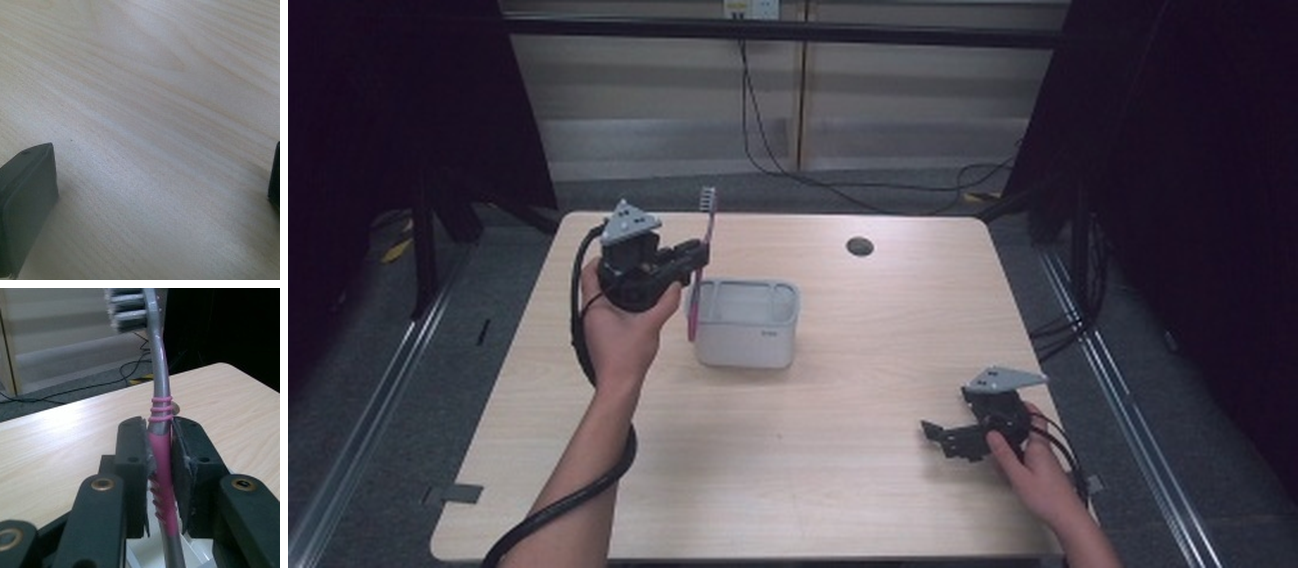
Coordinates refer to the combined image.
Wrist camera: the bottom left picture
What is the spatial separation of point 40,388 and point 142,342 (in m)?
0.87

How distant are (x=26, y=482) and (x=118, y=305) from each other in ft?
1.01

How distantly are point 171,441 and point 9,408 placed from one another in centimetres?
151.2

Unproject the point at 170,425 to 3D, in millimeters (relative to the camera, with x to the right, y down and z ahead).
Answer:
(10, -1, 98)

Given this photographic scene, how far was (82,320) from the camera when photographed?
1.50m

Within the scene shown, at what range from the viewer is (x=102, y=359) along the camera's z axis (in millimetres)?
1895

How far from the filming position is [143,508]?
7.9 cm

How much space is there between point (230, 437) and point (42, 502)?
30.2 centimetres

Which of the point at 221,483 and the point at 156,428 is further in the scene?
the point at 156,428

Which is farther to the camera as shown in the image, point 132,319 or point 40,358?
point 40,358

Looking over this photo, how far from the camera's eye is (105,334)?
1.66 meters

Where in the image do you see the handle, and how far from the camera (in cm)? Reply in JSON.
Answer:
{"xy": [161, 462], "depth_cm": 9.7}

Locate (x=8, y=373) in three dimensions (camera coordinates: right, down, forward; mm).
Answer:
(-676, -280, 1402)

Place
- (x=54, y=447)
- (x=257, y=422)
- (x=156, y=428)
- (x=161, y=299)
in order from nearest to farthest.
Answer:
(x=156, y=428)
(x=54, y=447)
(x=257, y=422)
(x=161, y=299)

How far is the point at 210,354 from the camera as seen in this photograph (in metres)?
1.54

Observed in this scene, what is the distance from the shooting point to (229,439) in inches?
17.92

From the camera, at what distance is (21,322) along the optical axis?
1292 millimetres

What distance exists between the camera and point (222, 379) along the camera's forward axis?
60.1 centimetres
